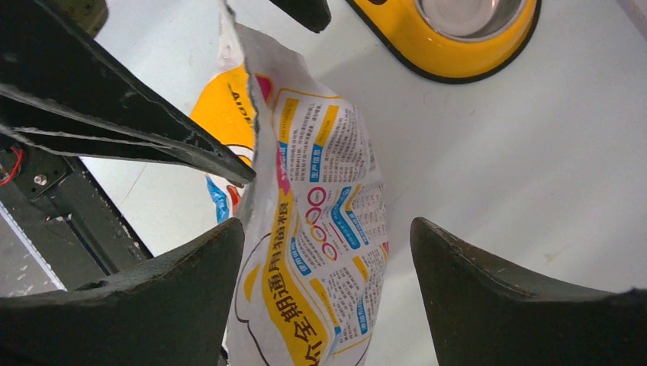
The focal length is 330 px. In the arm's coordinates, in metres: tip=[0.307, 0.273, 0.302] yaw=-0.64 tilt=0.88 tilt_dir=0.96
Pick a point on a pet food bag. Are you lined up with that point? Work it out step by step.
Pet food bag: at (308, 209)
Where the gripper would land if lowered vertically: (332, 202)
Offset right in the picture ≈ -0.021 m
Offset up in the picture ≈ -0.006 m
Picture right, in the arm's axes = (cos(yaw), sin(yaw)) = (cos(-0.64), sin(-0.64)) = (0.802, -0.597)
Picture up, in the arm's axes = (-sin(yaw), cos(yaw)) = (0.597, 0.802)
Move = offset right * picture right + offset up * picture up = -0.021 * (0.802, -0.597) + (-0.006) * (0.597, 0.802) = (-0.020, 0.008) m
New position = tip + move = (0.307, 0.273) + (-0.020, 0.008) = (0.287, 0.281) m
Length of the move = sqrt((-0.020)^2 + 0.008^2) = 0.022 m
Lined up (within 0.02 m)? 0.022 >= 0.02, so no
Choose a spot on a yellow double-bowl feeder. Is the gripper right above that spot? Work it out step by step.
Yellow double-bowl feeder: at (455, 40)
Where the gripper would land if lowered vertically: (332, 202)
Offset right in the picture ≈ 0.146 m
Offset up in the picture ≈ 0.189 m
Picture right, in the arm's axes = (cos(yaw), sin(yaw)) = (cos(-0.64), sin(-0.64)) = (0.802, -0.597)
Picture up, in the arm's axes = (-sin(yaw), cos(yaw)) = (0.597, 0.802)
Move = offset right * picture right + offset up * picture up = 0.146 * (0.802, -0.597) + 0.189 * (0.597, 0.802) = (0.230, 0.064) m
New position = tip + move = (0.307, 0.273) + (0.230, 0.064) = (0.537, 0.337) m
Length of the move = sqrt(0.230^2 + 0.064^2) = 0.239 m
Lined up (within 0.02 m)? 0.239 >= 0.02, so no
